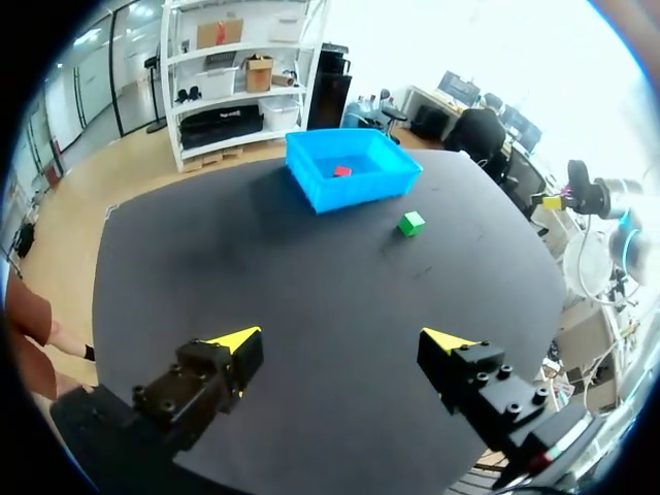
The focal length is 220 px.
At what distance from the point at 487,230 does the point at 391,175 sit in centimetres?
30.3

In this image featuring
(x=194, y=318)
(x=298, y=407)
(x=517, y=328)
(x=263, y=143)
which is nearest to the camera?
(x=298, y=407)

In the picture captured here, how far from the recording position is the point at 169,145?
59.39 inches

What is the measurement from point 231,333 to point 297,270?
0.121m

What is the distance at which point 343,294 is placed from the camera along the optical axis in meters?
0.283

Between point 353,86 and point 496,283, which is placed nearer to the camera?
point 496,283

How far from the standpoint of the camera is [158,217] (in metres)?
0.283

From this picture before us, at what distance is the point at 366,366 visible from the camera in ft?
0.765

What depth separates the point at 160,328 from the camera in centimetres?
19.4

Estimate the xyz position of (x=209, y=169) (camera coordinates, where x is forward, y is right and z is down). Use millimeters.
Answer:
(1374, -1006, -641)

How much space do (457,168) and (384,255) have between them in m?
0.517

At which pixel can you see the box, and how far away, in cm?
(356, 192), 35.6 cm

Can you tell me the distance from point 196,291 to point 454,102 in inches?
123.10

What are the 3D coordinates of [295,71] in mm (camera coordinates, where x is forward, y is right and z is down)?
(1373, -387, -1573)

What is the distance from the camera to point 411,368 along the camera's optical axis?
0.785ft

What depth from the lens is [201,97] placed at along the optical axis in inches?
40.59

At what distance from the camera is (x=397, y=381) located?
0.228 meters

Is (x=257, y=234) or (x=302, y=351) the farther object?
(x=257, y=234)
